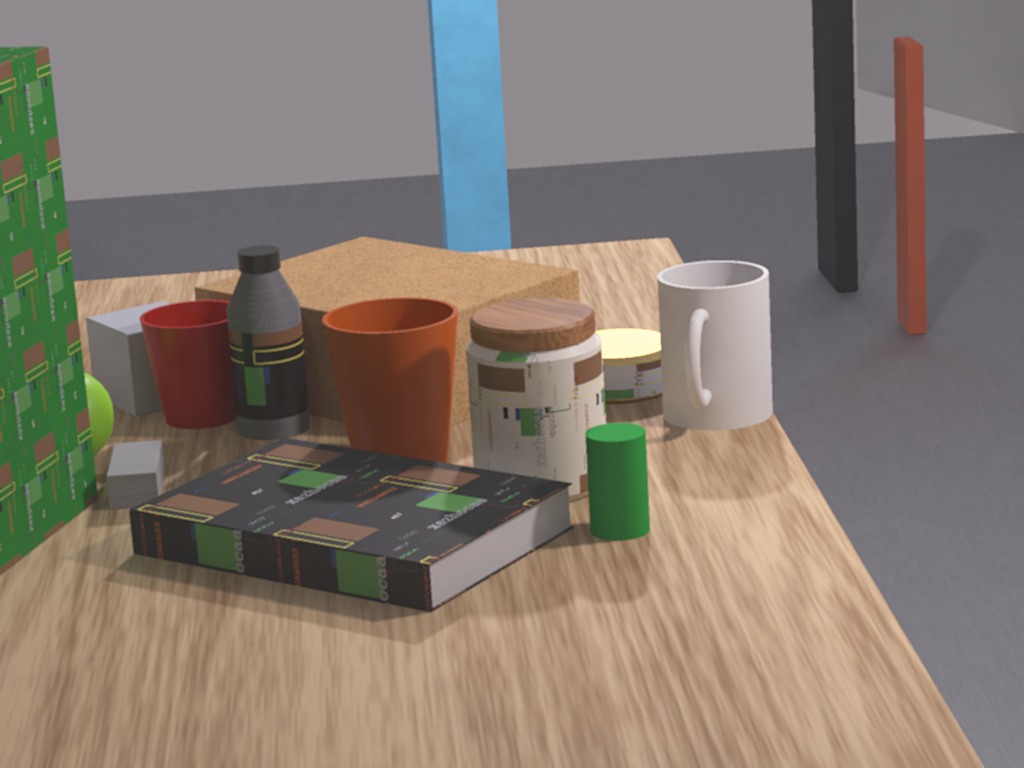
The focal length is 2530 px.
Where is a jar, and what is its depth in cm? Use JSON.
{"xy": [535, 388], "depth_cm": 160.4}
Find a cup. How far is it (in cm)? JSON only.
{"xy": [395, 373], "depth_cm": 166.9}
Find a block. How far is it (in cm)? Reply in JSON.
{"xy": [135, 473], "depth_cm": 166.7}
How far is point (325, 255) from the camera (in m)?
1.98
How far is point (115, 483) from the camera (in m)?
1.67
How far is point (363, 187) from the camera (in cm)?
619.9
